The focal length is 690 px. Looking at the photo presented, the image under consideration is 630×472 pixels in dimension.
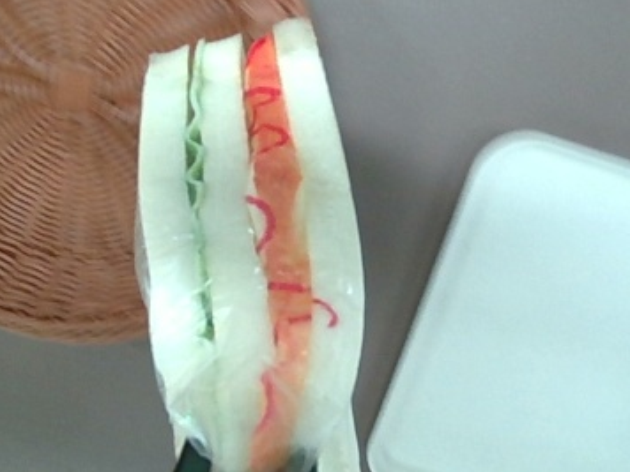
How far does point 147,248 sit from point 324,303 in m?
0.04

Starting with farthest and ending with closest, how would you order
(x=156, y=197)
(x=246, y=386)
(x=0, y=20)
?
(x=0, y=20)
(x=156, y=197)
(x=246, y=386)

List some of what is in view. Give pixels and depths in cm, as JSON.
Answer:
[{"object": "basket", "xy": [4, 60], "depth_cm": 40.8}]

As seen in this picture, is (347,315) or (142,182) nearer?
(347,315)

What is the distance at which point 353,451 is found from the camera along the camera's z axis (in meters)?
0.14

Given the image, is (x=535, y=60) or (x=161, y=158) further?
(x=535, y=60)

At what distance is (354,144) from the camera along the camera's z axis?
1.398ft

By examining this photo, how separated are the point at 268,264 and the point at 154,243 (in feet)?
0.09

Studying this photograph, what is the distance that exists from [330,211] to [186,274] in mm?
33

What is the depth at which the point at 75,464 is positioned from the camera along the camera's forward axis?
1.650 feet

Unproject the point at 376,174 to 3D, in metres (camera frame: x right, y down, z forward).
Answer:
(0.038, -0.039, 0.431)

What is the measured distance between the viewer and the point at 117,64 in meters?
0.40

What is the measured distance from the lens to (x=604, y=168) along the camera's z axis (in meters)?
0.42

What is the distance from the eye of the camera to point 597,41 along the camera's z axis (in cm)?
40.3

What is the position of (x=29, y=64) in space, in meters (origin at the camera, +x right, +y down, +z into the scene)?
(-0.171, -0.103, 0.407)

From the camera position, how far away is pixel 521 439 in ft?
1.57

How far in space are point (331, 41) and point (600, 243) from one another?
211 mm

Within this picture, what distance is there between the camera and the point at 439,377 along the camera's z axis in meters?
0.47
